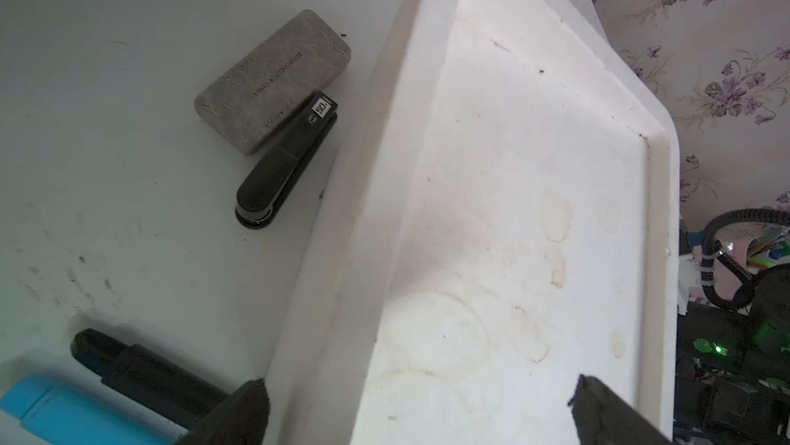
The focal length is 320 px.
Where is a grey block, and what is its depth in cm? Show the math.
Position in the image: (249, 103)
Edge pixels: (218, 131), (330, 28)
Size in the image = √((330 − 218)² + (131 − 28)²) = 152 px
Actual size ≈ 16.0 cm
Distance from the camera = focal length × actual size ÷ size in the image = 320 × 16.0 ÷ 152 = 33.7 cm
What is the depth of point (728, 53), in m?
0.545
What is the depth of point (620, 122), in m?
0.202
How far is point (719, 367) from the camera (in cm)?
33.9
